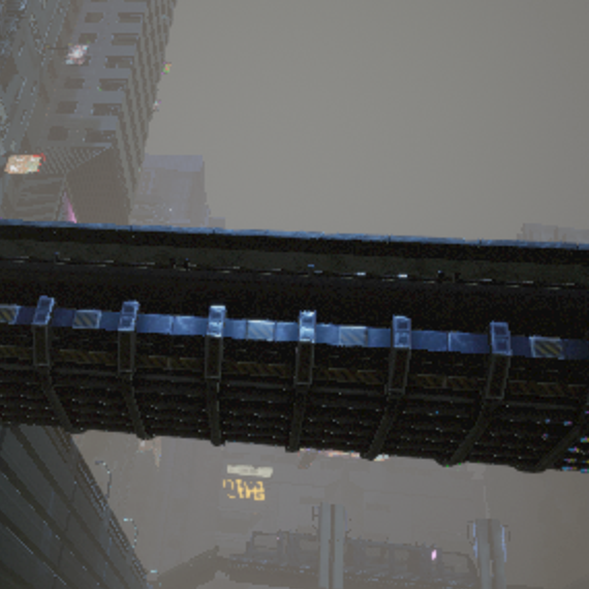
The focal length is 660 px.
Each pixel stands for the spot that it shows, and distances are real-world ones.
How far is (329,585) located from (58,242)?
54.9 m

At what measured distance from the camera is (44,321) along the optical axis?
31.5 ft

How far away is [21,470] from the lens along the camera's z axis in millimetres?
14063

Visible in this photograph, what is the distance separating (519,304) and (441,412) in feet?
6.09

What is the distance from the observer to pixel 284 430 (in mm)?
11017

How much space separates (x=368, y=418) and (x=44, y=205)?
43.2 m

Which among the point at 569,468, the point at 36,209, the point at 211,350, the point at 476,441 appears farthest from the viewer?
the point at 36,209

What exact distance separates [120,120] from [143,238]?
48.9 m

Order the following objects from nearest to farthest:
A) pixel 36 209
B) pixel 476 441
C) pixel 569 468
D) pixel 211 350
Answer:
pixel 211 350
pixel 476 441
pixel 569 468
pixel 36 209

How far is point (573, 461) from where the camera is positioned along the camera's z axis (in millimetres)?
11216

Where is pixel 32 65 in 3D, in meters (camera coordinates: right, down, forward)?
(-18.55, -15.88, 46.74)

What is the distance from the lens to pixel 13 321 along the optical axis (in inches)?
383

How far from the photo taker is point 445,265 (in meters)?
10.5

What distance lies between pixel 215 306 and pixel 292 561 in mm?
55671

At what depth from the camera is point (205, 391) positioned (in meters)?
10.0

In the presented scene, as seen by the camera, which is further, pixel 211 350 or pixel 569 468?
pixel 569 468

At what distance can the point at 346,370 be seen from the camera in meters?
9.86

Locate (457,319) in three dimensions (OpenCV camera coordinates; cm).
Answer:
(230, 44, 1028)

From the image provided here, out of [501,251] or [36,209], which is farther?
[36,209]

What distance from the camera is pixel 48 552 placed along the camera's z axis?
1607 cm

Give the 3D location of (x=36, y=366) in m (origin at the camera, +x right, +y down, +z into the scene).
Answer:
(-4.02, 1.11, 9.75)

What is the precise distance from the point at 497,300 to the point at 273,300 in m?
3.16

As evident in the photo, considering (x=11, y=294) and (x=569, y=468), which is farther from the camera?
(x=569, y=468)
